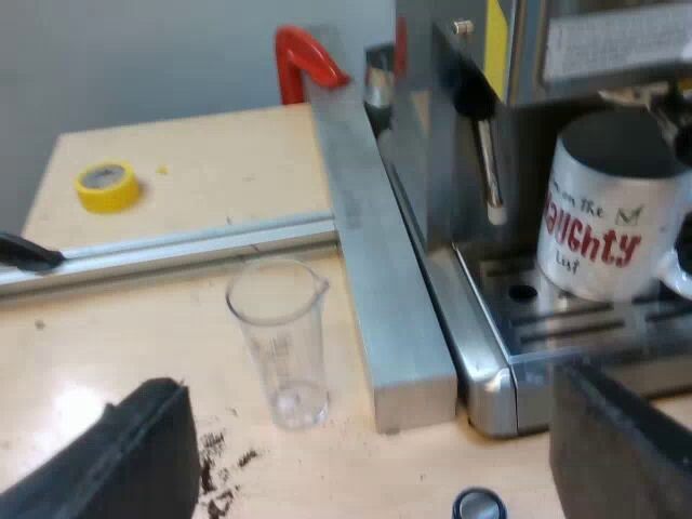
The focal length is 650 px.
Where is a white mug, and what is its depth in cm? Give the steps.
Location: (619, 200)
Edges: (614, 110), (614, 301)
Size in pixels = 301 − 110 = 191 px
Actual size ≈ 11.7 cm
Distance from the camera = focal length × actual size ÷ size in pixels = 650 × 11.7 ÷ 191 = 39.8 cm
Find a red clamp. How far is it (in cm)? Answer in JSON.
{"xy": [301, 54], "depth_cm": 69.0}
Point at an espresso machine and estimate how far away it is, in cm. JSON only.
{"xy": [493, 75], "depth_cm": 28.3}
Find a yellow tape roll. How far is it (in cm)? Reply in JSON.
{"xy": [106, 186], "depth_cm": 61.0}
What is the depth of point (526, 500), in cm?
38.0
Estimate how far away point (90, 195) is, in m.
0.607
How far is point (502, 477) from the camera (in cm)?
39.1
